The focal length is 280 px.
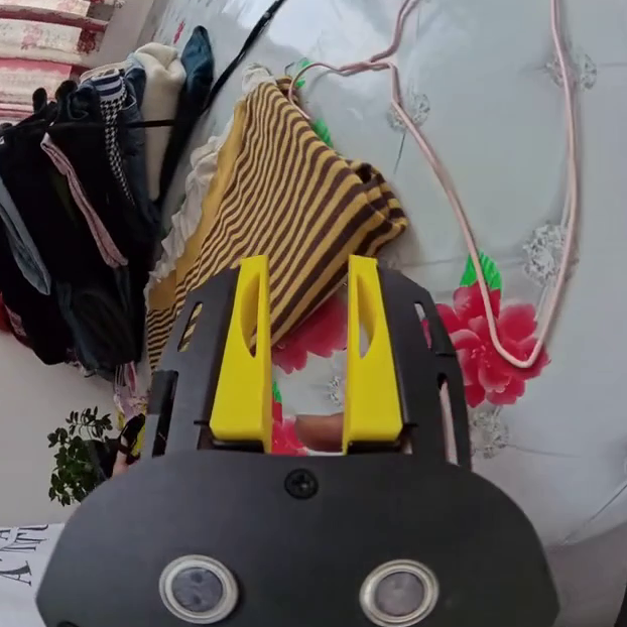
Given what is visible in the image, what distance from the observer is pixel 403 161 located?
0.567 feet

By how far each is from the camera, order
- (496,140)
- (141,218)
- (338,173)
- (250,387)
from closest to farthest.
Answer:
(250,387) → (496,140) → (338,173) → (141,218)

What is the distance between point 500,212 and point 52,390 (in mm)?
1816

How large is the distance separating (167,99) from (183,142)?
98 millimetres

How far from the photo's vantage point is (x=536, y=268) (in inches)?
5.09

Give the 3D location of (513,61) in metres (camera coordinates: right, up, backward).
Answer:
(0.131, 0.146, -0.102)

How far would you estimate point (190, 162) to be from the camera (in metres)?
0.433

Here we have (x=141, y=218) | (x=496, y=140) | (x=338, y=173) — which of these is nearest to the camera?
(x=496, y=140)

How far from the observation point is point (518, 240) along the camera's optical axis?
13.4 centimetres

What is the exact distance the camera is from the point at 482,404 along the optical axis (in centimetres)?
15.9

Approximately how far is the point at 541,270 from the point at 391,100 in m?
0.154

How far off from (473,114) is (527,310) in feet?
0.405

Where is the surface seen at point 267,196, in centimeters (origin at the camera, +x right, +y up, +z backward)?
(-4.5, 11.5, -25.9)

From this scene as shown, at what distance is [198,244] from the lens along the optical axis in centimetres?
40.1

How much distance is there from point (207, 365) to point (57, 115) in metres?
0.522

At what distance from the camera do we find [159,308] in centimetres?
56.5

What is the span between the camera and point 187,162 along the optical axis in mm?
440

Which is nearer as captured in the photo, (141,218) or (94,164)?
(94,164)

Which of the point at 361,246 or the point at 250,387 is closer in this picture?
the point at 250,387

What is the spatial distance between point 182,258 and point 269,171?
0.892 ft

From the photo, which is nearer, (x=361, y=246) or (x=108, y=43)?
(x=361, y=246)

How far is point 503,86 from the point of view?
0.372 ft

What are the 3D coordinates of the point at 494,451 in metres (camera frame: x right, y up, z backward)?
(0.116, -0.093, -0.154)
